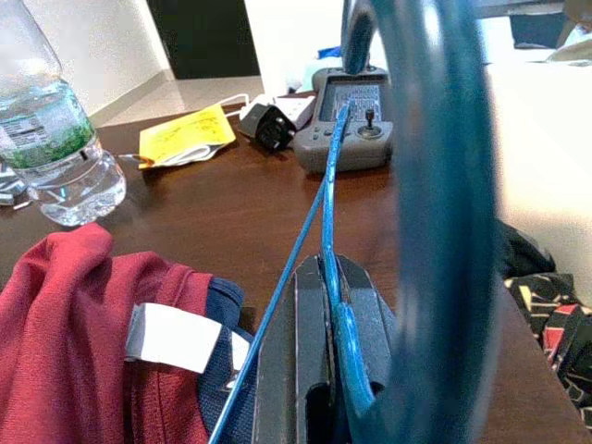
Report the depth value at the spot at [43, 248]. -> 0.228 m
Quick one: the hook near [435, 185] nearer the lens than the grey handheld controller near [356, 129]? Yes or no? -> yes
Determine whether the spot at [158, 164] or the spot at [510, 386] is closer to the camera. -> the spot at [510, 386]
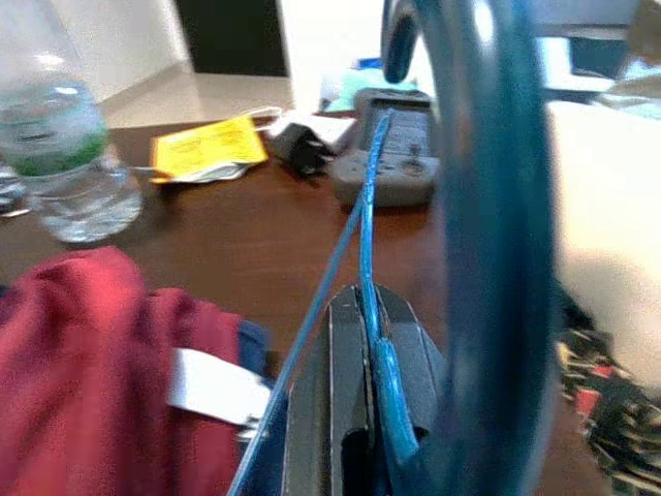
Report the depth value at the yellow packet near [201, 150]. -> 0.500 m
Quick one: the spot at [333, 370] nearer the lens than the spot at [120, 191]? Yes or no? -> yes
Determine whether the spot at [81, 76] or the spot at [177, 181] is closer to the camera. -> the spot at [81, 76]
